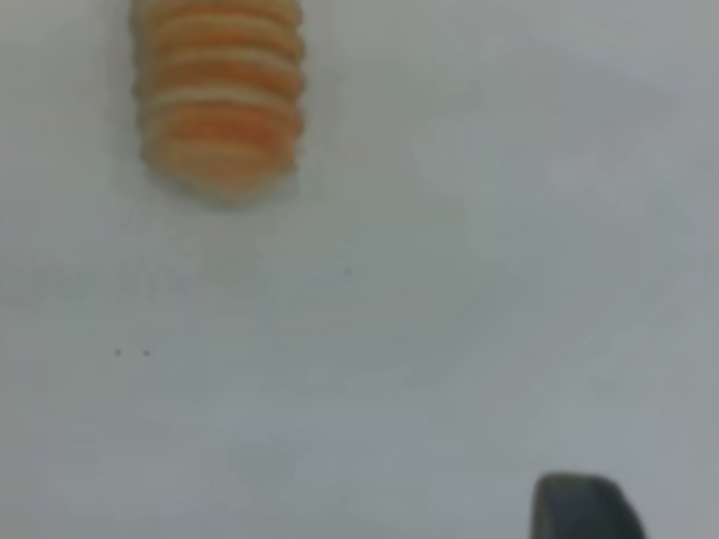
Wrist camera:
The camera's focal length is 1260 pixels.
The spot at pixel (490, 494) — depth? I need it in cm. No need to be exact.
roughly 44 centimetres
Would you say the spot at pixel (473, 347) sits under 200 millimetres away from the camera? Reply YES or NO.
NO
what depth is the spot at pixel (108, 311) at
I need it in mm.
roughly 446 millimetres
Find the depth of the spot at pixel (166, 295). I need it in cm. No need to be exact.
roughly 45 centimetres
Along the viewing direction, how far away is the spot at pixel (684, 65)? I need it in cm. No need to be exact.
roughly 52 centimetres
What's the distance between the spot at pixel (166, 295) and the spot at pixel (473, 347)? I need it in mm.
roughly 112 millimetres
